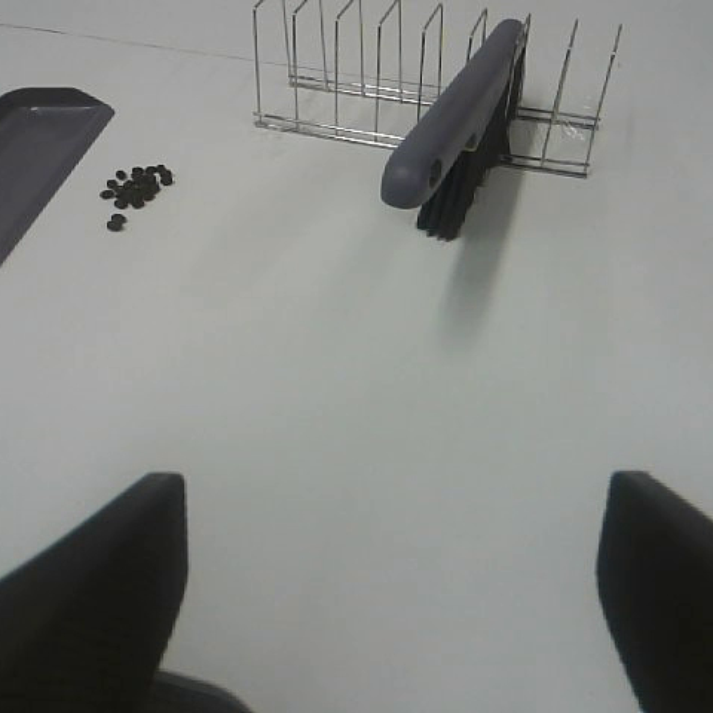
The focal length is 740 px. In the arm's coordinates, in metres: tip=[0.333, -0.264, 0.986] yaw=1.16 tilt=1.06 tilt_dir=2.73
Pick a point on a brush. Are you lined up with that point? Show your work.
Brush: pixel (453, 119)
Spot straight below the gripper: below the picture
Offset right in the picture ≈ 0.045 m
Offset up in the picture ≈ 0.343 m
Picture right, in the arm's axes = (cos(yaw), sin(yaw)) = (cos(1.16), sin(1.16)) = (0.399, 0.917)
Picture up, in the arm's axes = (-sin(yaw), cos(yaw)) = (-0.917, 0.399)
Move = offset right * picture right + offset up * picture up = 0.045 * (0.399, 0.917) + 0.343 * (-0.917, 0.399) = (-0.297, 0.178) m
New position = tip + move = (0.333, -0.264) + (-0.297, 0.178) = (0.036, -0.086) m
Distance to move = sqrt((-0.297)^2 + 0.178^2) = 0.346 m
Lined up (within 0.02 m)? 0.346 >= 0.02, so no
